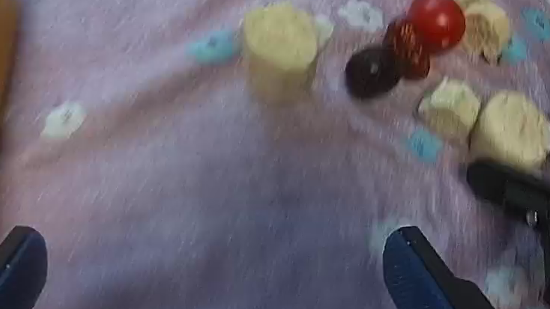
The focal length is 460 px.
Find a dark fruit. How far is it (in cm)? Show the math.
Location: (372, 72)
Edges: (364, 48), (378, 96)
Span in pixels = √((378 − 364)² + (96 − 48)²) = 50 px
Physical span ≈ 2.2 cm
Depth = focal length × physical span / span in pixels = 460 × 2.2 / 50 = 20.2 cm
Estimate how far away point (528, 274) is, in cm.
15.4
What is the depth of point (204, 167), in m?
0.183
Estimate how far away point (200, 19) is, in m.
0.220
